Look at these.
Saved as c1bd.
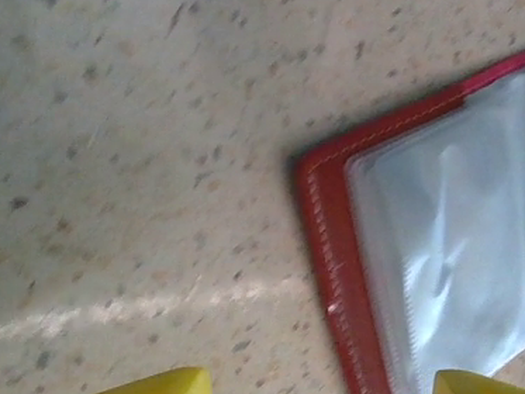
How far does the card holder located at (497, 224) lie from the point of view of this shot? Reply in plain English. The card holder located at (497, 224) lies at roughly 0.166 metres from the camera.
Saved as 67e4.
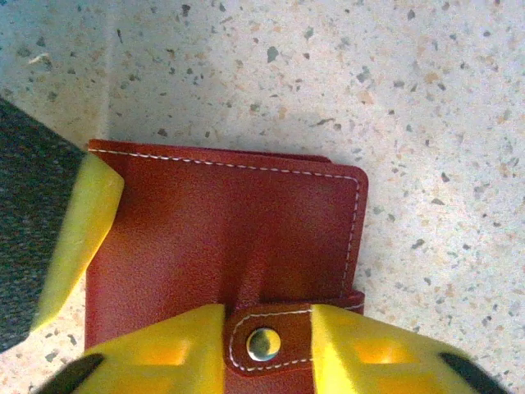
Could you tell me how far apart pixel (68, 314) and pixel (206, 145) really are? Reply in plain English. The vector from pixel (68, 314) to pixel (206, 145) has a length of 0.075 metres.
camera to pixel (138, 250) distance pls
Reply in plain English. Looking through the camera, pixel (138, 250) is about 0.090 metres away.
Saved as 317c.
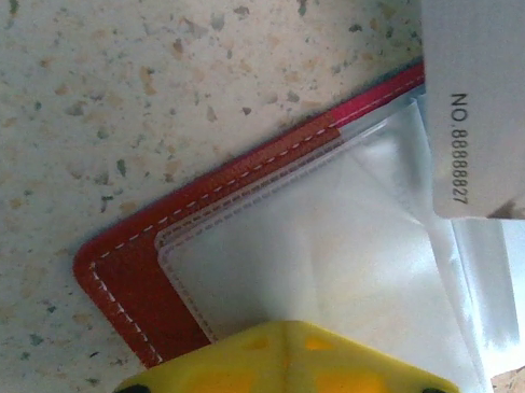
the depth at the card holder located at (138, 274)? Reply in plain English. The card holder located at (138, 274) lies at roughly 0.084 metres from the camera.
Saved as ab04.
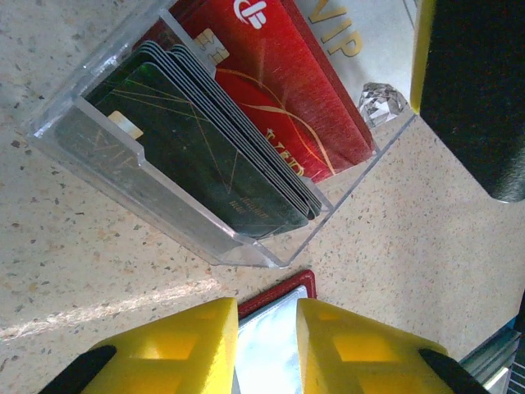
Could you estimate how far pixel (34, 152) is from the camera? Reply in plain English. Pixel (34, 152) appears at a camera distance of 0.117 metres.
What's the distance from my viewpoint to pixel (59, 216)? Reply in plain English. The camera sees pixel (59, 216) at a depth of 0.126 metres.
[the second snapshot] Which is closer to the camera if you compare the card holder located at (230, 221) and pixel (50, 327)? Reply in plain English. Of the card holder located at (230, 221) and pixel (50, 327), the one in front from the camera's view is the card holder located at (230, 221).
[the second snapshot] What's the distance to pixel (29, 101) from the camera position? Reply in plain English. In camera coordinates, pixel (29, 101) has a depth of 0.098 metres.
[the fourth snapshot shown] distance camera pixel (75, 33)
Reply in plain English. The range from the camera to pixel (75, 33) is 0.117 metres.
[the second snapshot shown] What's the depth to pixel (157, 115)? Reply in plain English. The camera depth at pixel (157, 115) is 0.097 metres.
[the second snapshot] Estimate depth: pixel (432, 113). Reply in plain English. The camera sees pixel (432, 113) at a depth of 0.094 metres.
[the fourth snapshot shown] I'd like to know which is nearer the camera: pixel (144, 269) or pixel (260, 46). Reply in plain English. Of pixel (260, 46) and pixel (144, 269), the one nearer the lens is pixel (260, 46).
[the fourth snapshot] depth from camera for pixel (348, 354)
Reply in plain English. The distance from the camera to pixel (348, 354) is 0.071 metres.
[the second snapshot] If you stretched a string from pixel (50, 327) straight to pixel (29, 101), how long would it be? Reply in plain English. The straight-line distance between pixel (50, 327) and pixel (29, 101) is 0.075 metres.
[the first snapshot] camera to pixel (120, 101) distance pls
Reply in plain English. The range from the camera to pixel (120, 101) is 0.115 metres.
